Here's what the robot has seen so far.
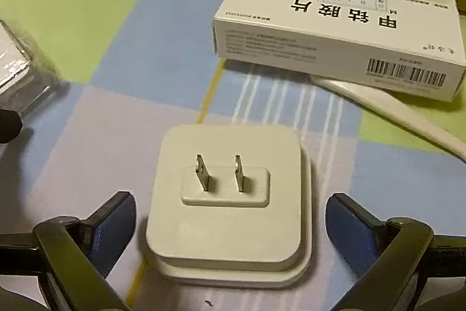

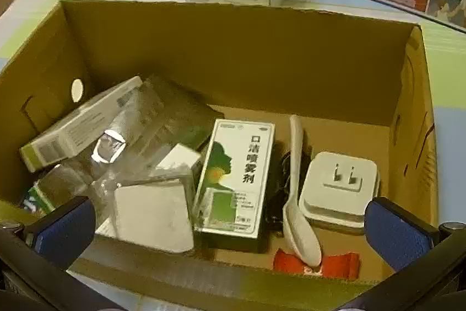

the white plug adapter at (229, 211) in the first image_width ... 6 centimeters.
